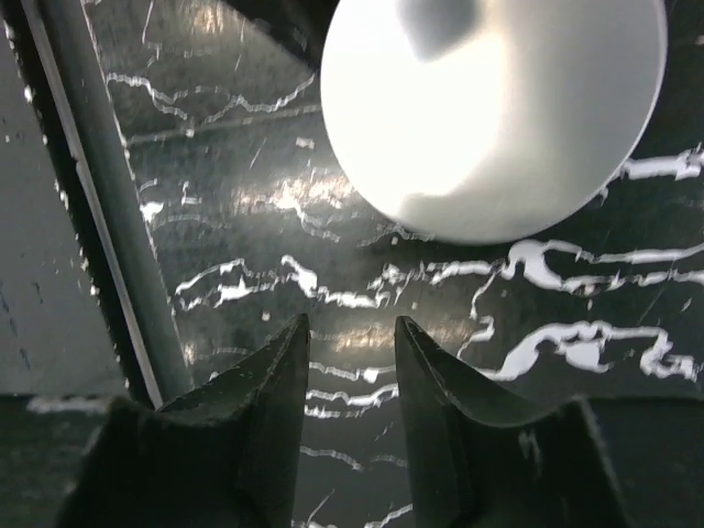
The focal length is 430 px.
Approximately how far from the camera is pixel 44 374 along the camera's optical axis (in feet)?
0.832

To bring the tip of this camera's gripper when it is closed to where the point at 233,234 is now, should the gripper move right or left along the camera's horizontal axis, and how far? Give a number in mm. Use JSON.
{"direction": "left", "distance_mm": 57}

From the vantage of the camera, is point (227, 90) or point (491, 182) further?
point (227, 90)

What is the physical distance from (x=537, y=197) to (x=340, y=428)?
16.6 centimetres

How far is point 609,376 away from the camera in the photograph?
0.190 meters

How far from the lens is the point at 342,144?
0.386ft

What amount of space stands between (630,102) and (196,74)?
0.168m

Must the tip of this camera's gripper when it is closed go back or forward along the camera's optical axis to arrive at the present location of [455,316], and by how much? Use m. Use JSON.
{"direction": "forward", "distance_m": 0.047}

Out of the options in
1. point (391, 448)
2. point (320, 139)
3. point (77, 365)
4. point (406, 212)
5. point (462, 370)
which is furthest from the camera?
point (77, 365)

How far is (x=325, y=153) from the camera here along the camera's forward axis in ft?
0.613

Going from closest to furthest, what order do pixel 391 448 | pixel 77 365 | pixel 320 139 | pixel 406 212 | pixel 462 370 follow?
1. pixel 462 370
2. pixel 406 212
3. pixel 320 139
4. pixel 391 448
5. pixel 77 365

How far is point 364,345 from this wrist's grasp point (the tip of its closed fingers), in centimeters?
6.4

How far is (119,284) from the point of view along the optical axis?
9.15 inches

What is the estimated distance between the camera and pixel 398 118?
11.2cm

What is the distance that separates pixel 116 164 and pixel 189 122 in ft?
0.159

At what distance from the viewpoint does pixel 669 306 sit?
0.177 meters

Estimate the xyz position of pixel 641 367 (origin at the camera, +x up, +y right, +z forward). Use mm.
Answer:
(-43, 125, 187)

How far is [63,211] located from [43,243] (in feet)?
0.078

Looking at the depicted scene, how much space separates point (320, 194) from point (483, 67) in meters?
0.102

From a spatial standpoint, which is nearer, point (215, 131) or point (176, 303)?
point (215, 131)

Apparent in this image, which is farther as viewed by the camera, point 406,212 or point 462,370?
point 406,212

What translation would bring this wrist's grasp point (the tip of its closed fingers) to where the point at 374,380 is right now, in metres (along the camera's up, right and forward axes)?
(-0.036, 0.011, 0.065)

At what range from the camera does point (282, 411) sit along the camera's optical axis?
97 mm

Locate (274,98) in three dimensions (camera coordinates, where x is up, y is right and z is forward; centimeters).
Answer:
(7.3, -3.5, 18.4)

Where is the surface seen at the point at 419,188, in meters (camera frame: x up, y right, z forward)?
(0.021, 0.017, 0.115)

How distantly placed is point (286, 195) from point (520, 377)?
0.137 m

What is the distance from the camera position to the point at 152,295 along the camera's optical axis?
9.00 inches
